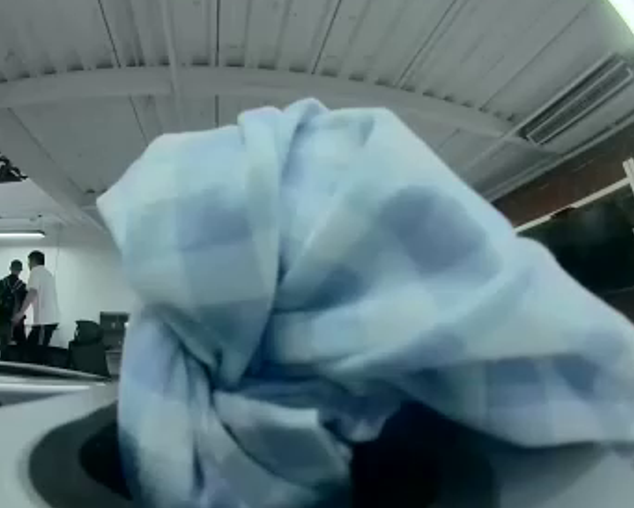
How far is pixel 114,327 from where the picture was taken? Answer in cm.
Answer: Its depth is about 360.8 centimetres.
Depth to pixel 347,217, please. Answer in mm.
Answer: Roughly 70 millimetres from the viewpoint.
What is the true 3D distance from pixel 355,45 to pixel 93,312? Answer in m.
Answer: Estimated: 4.917 metres.
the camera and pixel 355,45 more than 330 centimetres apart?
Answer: No
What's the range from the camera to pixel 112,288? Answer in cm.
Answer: Pixel 112,288 sits about 372.2 centimetres away.
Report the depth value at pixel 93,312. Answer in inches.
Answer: About 139.7 inches.
